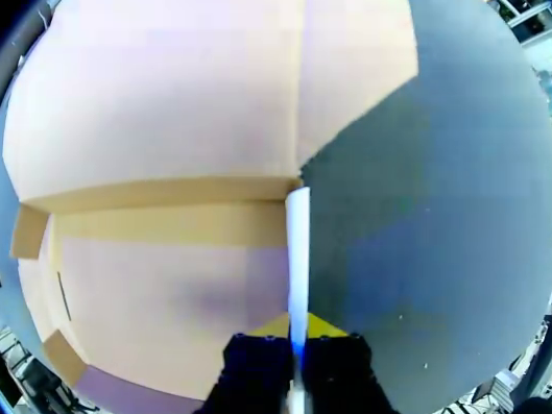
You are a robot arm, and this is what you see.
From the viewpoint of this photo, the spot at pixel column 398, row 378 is 4.1 in away.
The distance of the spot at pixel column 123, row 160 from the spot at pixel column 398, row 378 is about 9.2 in.
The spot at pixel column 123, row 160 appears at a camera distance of 4.1 in.
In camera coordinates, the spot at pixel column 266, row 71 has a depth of 4.1 in.
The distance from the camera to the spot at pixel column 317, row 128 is 4.2 in.
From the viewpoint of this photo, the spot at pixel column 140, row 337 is 4.0 in away.
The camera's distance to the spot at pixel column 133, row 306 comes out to 4.0 in.
